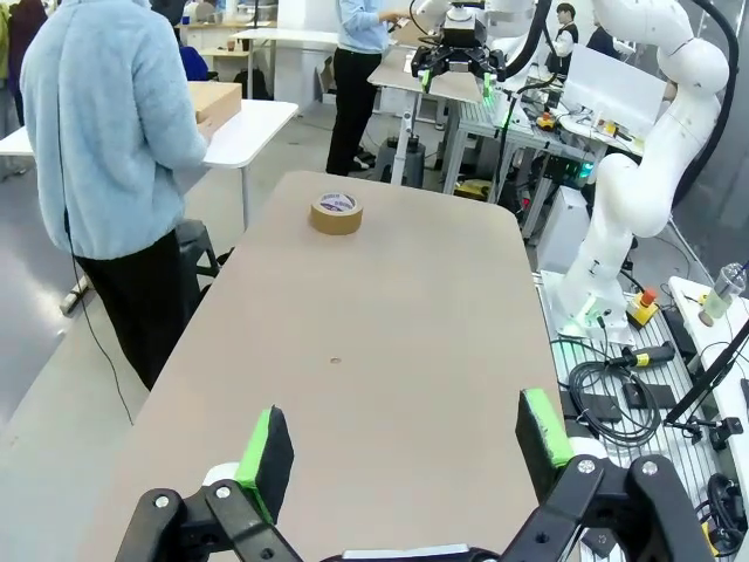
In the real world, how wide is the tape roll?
108 mm
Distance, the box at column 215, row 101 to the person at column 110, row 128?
640 mm
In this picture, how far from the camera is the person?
636 mm
